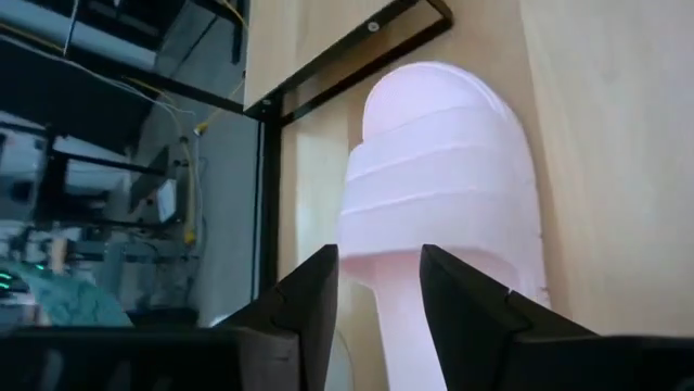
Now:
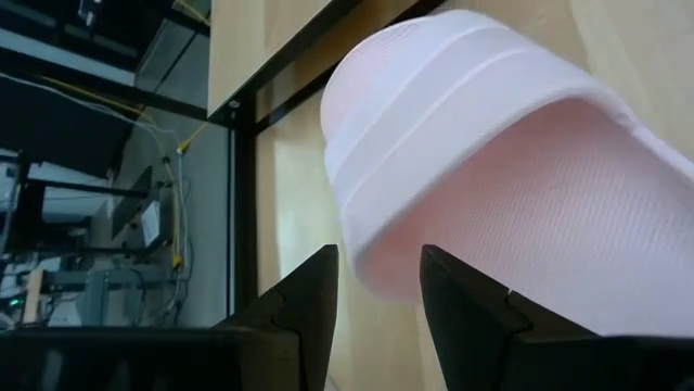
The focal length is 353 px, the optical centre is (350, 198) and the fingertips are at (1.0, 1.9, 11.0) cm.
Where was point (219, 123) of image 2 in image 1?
[250, 116]
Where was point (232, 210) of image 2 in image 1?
[260, 191]
